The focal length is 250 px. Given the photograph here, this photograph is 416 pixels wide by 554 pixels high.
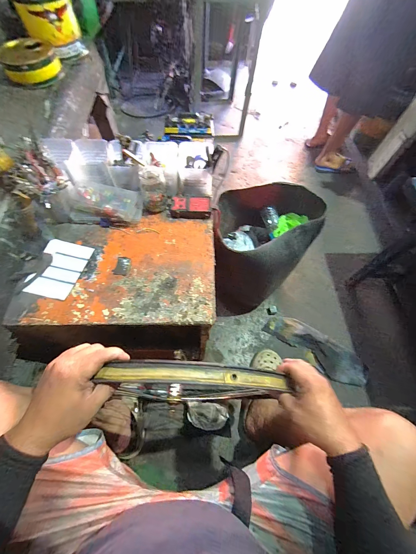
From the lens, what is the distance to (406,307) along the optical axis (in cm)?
106.2

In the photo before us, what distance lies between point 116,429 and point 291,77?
262.0 centimetres

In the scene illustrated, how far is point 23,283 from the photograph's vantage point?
54.2 centimetres

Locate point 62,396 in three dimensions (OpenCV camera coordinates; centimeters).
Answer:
(-17.7, 14.5, 29.8)

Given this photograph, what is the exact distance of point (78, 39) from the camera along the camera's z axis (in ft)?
2.74

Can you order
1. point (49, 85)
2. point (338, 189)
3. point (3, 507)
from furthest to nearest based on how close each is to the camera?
1. point (338, 189)
2. point (49, 85)
3. point (3, 507)

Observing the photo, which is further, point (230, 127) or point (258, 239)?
point (230, 127)

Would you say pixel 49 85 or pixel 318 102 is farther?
pixel 318 102

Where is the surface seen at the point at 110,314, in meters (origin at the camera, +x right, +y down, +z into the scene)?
(-0.209, 0.081, 0.524)

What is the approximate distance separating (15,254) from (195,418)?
0.71 metres

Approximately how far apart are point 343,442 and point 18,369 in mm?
657

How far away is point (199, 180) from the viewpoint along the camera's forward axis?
632 mm

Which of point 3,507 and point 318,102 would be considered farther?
point 318,102

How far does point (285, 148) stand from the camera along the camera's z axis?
5.108ft

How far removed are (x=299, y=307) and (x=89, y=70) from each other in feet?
4.08

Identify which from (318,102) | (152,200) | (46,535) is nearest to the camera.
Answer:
(46,535)

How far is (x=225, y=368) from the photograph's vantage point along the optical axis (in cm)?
35.9

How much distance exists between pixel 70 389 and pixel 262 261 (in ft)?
1.89

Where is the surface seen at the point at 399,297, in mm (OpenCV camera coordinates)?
(835, 89, 1068)

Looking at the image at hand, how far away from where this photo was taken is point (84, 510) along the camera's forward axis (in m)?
0.37

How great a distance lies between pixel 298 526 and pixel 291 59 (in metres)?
2.85

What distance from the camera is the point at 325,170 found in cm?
143.9

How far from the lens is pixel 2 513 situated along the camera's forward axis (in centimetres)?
30.4
